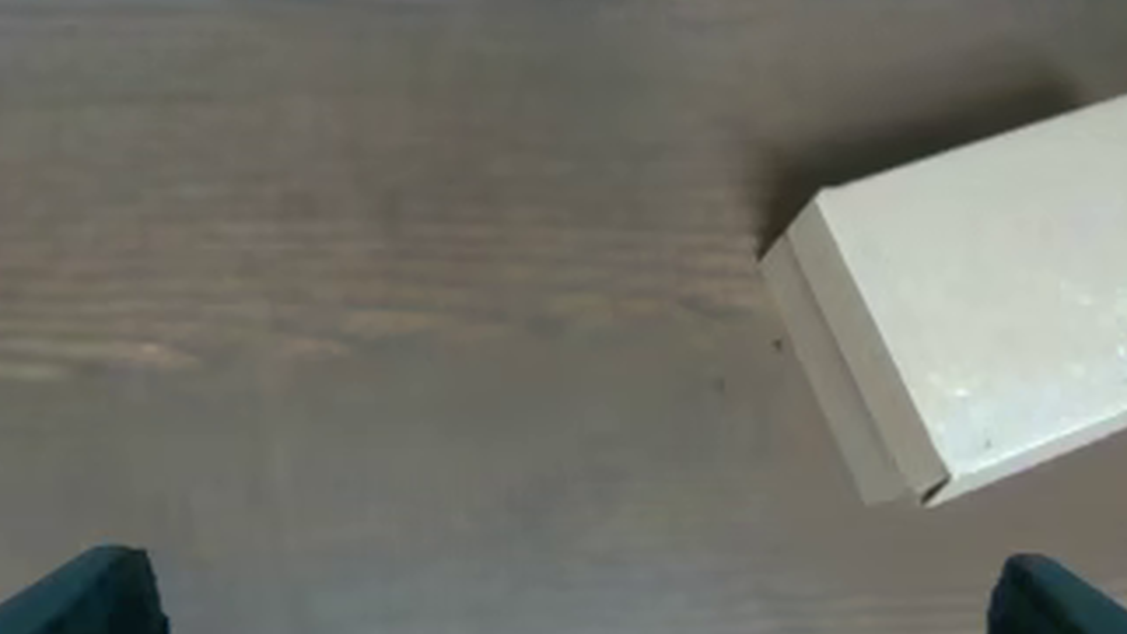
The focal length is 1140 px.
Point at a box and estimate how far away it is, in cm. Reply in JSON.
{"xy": [1027, 288], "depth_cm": 51.1}
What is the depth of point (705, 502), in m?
0.562
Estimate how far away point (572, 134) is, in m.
0.632
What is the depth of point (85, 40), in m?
0.622
